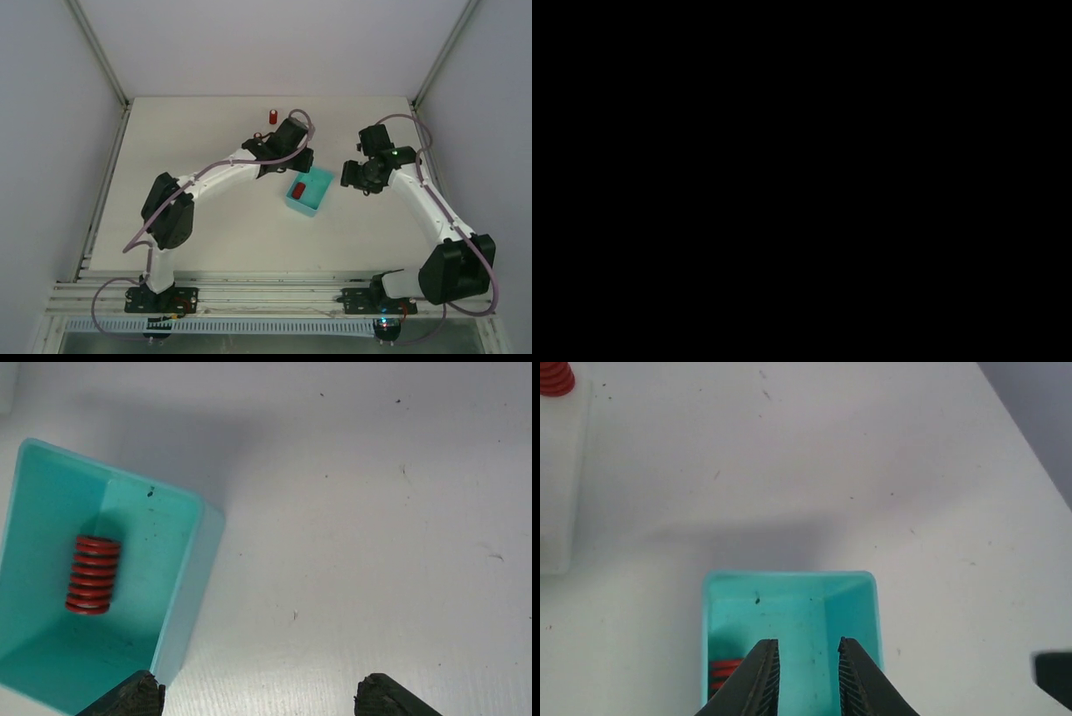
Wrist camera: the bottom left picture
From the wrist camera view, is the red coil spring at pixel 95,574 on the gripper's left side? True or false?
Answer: True.
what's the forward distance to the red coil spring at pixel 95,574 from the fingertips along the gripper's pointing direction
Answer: Roughly 14.0 centimeters.
